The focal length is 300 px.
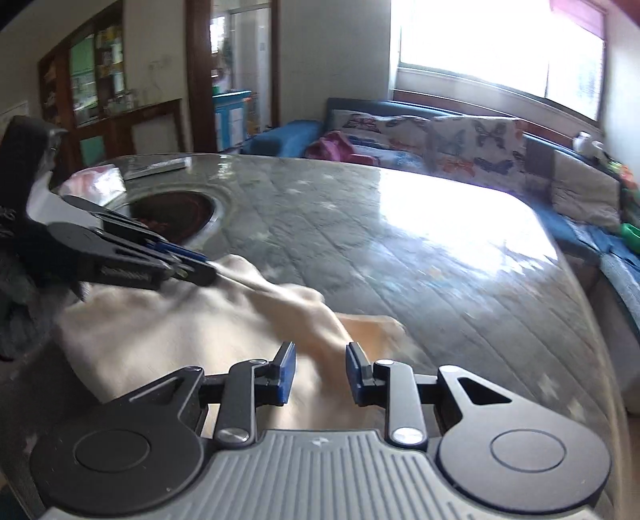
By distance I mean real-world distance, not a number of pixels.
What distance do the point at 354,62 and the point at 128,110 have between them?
185.6 cm

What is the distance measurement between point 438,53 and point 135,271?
9.256ft

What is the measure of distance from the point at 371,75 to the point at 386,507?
2.12 meters

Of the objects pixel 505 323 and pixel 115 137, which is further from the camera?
pixel 115 137

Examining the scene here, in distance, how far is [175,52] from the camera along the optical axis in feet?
5.67

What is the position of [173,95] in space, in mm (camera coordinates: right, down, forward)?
(-1286, -1588, 1989)

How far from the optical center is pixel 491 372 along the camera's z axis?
0.637 ft

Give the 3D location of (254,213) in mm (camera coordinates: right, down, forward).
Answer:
(-90, -87, 391)

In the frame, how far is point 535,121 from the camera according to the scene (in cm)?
178.6

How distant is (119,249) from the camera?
0.15 metres

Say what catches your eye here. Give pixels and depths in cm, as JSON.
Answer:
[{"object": "cloth", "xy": [168, 332], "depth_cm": 18.5}]

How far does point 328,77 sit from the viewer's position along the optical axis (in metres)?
1.69

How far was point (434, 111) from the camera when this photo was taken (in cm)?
156.1

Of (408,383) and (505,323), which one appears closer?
(408,383)

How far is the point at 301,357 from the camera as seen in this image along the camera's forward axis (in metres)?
0.16

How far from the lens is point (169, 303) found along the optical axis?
8.23 inches

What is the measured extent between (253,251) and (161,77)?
8.842ft

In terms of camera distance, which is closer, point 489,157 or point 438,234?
point 438,234
